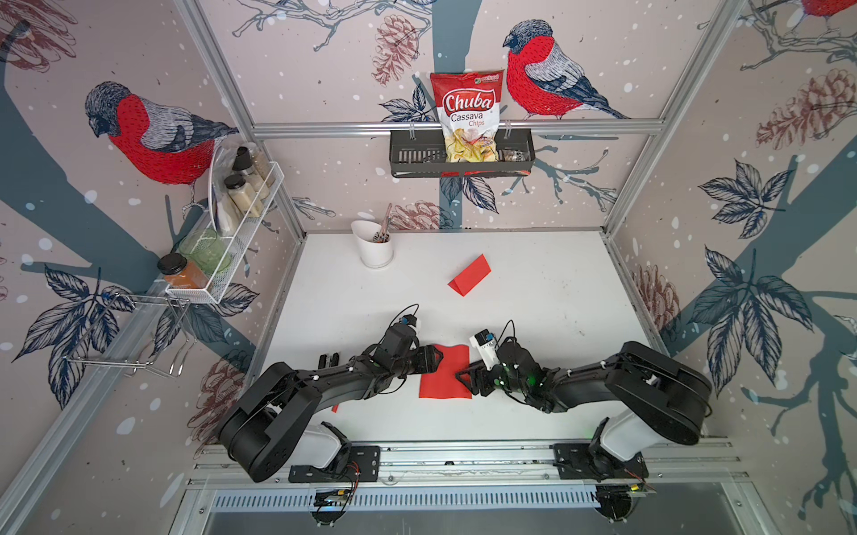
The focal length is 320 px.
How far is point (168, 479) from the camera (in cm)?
68.1
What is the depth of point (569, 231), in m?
1.25
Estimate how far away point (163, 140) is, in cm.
68.6
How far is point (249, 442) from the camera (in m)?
0.43
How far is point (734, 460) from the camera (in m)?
0.76
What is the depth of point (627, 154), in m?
1.07
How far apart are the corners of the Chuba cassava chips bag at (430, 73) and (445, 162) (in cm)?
21.9
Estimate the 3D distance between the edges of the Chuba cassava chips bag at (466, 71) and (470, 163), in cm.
22.0
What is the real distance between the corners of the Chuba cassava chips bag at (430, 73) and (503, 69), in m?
0.18
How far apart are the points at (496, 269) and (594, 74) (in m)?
0.62
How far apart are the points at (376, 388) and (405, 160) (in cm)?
61.9
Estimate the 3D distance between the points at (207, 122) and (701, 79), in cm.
125.2
